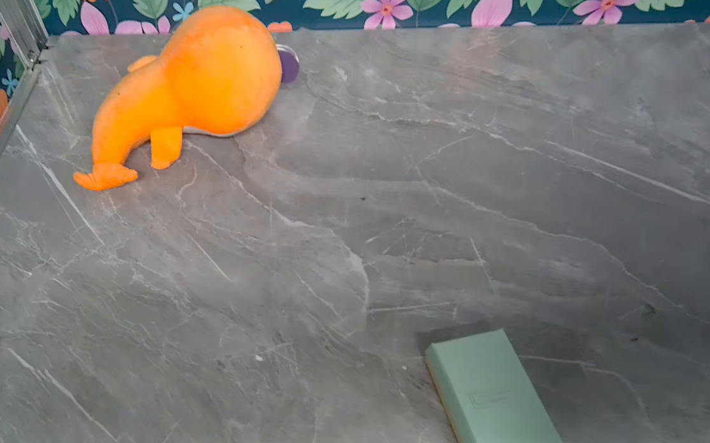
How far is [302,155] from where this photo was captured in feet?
1.425

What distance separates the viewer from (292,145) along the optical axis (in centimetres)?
44.1

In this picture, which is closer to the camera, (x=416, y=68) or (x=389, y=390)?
(x=389, y=390)

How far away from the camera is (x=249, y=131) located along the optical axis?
444mm

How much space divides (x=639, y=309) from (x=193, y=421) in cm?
34.4

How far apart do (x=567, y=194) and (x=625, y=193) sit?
0.046 metres

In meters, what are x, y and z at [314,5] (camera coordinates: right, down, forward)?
(-0.056, -0.246, 0.548)

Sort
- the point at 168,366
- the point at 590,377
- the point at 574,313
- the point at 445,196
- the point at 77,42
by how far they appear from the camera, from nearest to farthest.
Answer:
1. the point at 168,366
2. the point at 590,377
3. the point at 574,313
4. the point at 445,196
5. the point at 77,42

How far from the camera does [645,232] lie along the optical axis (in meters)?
0.433

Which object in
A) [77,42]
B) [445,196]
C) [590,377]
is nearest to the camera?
[590,377]

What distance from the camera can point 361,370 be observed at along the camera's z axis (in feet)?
1.060

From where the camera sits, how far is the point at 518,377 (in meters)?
0.322

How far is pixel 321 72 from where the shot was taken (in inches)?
20.01

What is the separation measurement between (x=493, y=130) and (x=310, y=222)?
211 mm

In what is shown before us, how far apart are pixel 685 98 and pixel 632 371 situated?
301 millimetres

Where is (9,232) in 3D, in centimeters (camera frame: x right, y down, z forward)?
(-32.5, 0.7, 33.5)

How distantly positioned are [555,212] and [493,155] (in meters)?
0.073

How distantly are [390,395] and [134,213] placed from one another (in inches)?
10.57

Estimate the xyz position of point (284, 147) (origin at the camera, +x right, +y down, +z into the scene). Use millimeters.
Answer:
(-75, -70, 438)

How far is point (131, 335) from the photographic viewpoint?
30.4 centimetres

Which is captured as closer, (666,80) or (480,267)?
(480,267)

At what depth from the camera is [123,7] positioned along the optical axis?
51.3 centimetres
